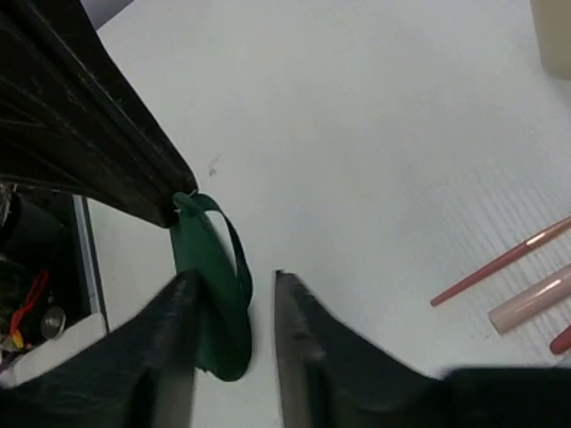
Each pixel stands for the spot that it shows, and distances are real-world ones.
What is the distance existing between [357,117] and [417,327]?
166 millimetres

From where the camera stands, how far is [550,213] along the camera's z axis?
354 millimetres

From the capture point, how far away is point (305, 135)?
45.8 centimetres

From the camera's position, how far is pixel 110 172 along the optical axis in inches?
5.55

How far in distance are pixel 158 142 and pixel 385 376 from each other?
0.088m

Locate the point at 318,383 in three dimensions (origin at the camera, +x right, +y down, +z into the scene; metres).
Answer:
(0.004, 0.022, 0.075)

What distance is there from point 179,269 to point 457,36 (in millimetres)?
355

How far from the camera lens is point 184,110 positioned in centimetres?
53.2

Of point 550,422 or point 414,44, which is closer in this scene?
point 550,422

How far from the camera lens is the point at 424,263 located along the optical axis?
0.376 m

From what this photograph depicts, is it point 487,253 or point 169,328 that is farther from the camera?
point 487,253

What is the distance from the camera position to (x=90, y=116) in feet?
0.441

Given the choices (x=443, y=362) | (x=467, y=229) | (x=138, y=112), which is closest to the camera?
(x=138, y=112)

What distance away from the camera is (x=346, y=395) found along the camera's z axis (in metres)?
0.067

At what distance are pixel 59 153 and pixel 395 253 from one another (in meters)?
0.275

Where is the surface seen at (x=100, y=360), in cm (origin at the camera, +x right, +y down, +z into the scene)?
(-2.8, 2.2, 8.4)

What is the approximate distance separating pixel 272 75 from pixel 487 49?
0.578 feet

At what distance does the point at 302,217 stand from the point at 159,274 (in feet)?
0.444

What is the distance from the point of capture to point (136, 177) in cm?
14.0

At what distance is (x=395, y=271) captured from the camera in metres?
0.383

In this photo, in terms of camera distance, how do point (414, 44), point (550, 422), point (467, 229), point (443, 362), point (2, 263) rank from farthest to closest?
1. point (2, 263)
2. point (414, 44)
3. point (467, 229)
4. point (443, 362)
5. point (550, 422)

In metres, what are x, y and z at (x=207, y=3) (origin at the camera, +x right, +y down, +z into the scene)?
(-0.081, -0.217, 0.578)

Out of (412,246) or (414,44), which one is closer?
(412,246)
